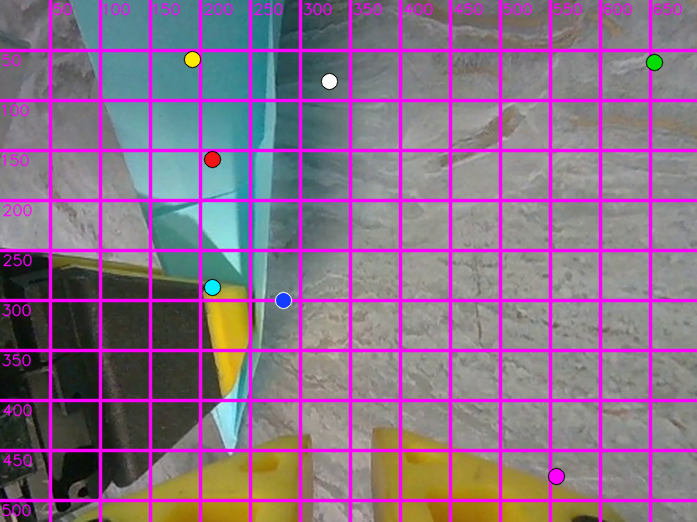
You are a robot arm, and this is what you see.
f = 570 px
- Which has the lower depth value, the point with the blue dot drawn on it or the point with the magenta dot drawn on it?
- The point with the magenta dot drawn on it.
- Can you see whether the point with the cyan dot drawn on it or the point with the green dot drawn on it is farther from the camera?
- The point with the cyan dot drawn on it.
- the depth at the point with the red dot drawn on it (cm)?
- 17.5 cm.
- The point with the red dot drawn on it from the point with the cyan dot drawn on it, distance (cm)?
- 4.1 cm.
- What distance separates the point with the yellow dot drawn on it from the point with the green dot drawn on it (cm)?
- 12.3 cm.
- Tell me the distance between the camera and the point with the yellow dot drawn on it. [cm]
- 16.7 cm.
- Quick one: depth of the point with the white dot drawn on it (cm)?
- 17.0 cm.
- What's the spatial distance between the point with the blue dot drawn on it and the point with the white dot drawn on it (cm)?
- 7.4 cm.
